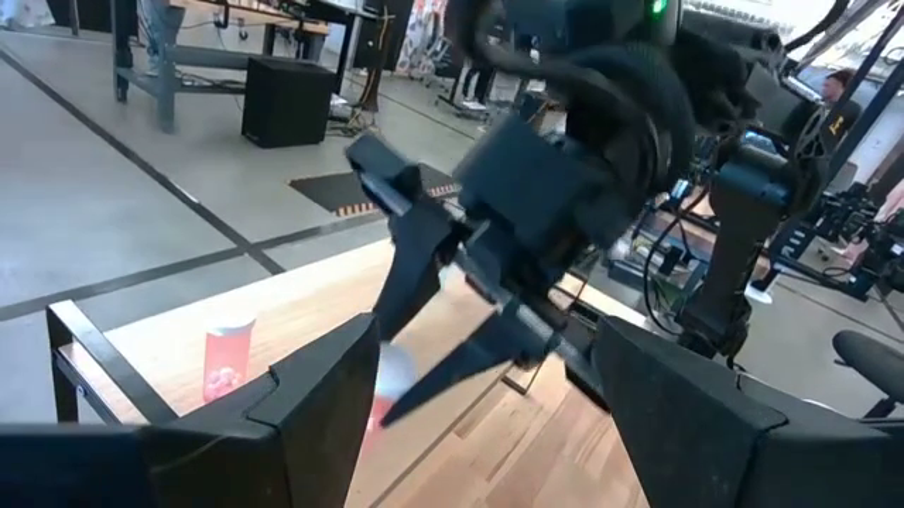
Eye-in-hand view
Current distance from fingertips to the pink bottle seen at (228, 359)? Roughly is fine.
approx 0.21 m
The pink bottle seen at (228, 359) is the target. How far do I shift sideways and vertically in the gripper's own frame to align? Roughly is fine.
0.14 m left and 0.09 m down
